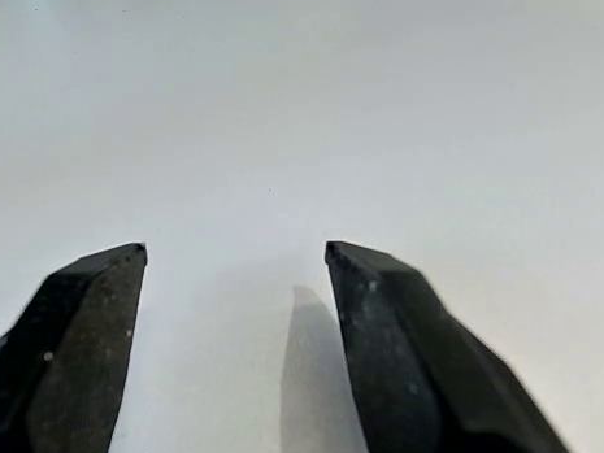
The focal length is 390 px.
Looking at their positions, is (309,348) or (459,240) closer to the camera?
(309,348)

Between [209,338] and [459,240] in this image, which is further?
[459,240]

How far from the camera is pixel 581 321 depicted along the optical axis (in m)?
0.119

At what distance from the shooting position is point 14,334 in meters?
0.057

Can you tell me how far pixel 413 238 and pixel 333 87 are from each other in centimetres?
12.2

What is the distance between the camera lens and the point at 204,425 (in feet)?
0.291

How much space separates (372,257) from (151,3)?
371 mm

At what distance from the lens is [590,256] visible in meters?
0.138

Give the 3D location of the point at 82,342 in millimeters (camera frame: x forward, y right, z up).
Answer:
(62, -37, -20)

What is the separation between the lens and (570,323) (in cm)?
11.8

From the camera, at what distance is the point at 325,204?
0.154m

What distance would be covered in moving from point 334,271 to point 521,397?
40mm

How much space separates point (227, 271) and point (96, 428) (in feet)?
0.206

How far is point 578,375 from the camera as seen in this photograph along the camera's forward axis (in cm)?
10.7

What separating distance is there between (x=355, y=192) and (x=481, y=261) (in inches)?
1.96

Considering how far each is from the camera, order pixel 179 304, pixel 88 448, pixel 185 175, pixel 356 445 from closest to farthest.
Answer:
pixel 88 448
pixel 356 445
pixel 179 304
pixel 185 175

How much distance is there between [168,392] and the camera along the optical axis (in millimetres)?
94

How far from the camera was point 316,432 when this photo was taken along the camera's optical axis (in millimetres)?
90

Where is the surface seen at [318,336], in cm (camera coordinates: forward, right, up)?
(11.0, 0.4, -3.0)

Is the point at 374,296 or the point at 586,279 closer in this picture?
the point at 374,296

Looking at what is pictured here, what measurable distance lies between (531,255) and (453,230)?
23 millimetres

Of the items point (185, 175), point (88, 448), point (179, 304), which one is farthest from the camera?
point (185, 175)

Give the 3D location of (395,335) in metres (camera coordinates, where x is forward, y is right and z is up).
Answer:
(0.066, 0.015, -0.018)
